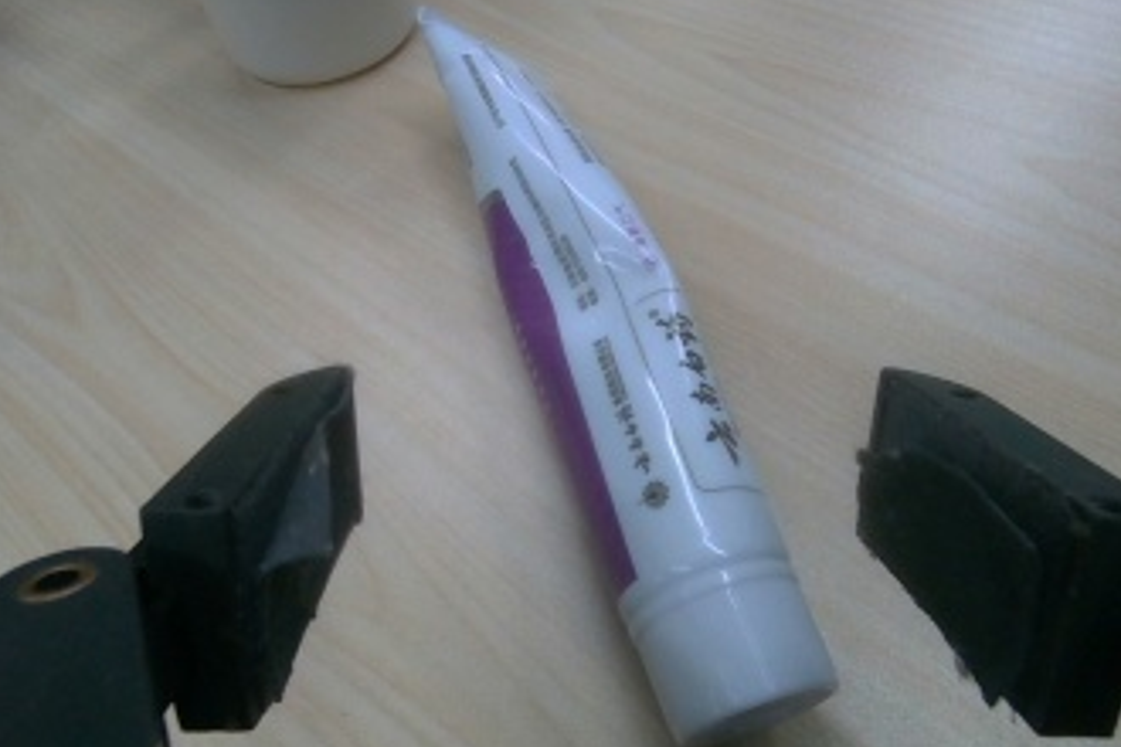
Q: To push the toothpaste tube away from the cup, should I put my hand on the left or right side of the toothpaste tube, as seen from the camera?
A: Left.
Q: Want the cup farther from the image centre? Push it from which side, right or left?
A: Right.
Q: If you spun the picture half a turn, which of the toothpaste tube or the cup would sit higher in the frame?
A: The toothpaste tube.
